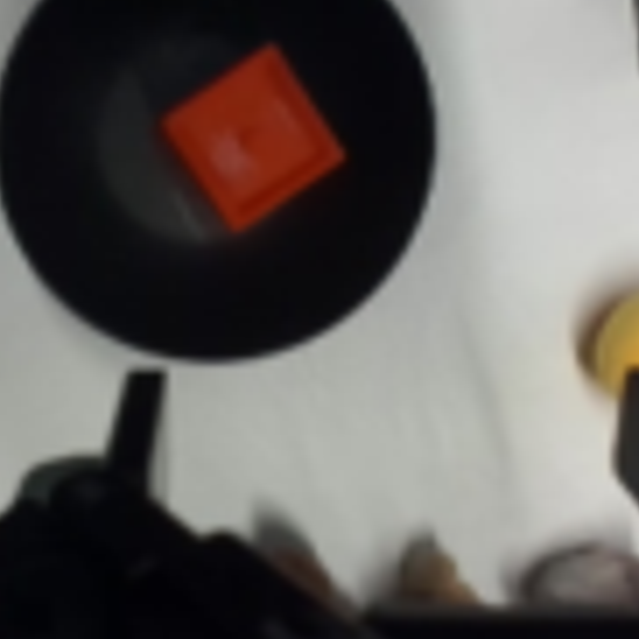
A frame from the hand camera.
Q: Please give distance of the bowl near (101, 31) from pixel (530, 235). (Unit: millimetres)
A: 231 mm.
Q: Where along the depth axis is pixel (530, 235), counting from the camera (millimetres)?
A: 437 mm.
Q: What is the direct line distance between pixel (143, 326) and pixel (235, 249) (millimetres)?
A: 70 mm.
Q: How far apart are pixel (600, 101) and pixel (389, 200) in real space, point to point (millimetres)?
A: 137 mm.
Q: Is the distance from the camera to pixel (389, 200) greater than the distance to pixel (635, 73)? Return a boolean.
A: False
Q: How far into the scene is the bowl near (101, 31), counting from the camera (millimetres)?
A: 353 mm.
